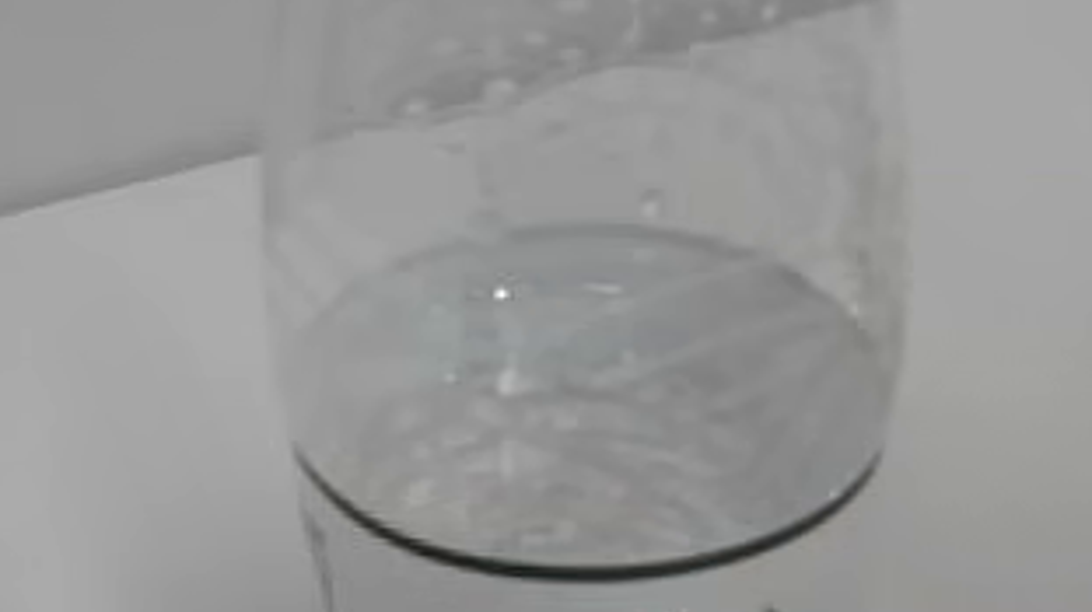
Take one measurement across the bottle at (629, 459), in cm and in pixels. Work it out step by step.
Real span ~ 5.4 cm
Opposite edges: (299, 459), (876, 459)
Apparent span = 876 - 299 = 577 px
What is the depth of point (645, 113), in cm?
51.6
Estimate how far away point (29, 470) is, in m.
0.381
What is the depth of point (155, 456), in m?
0.383
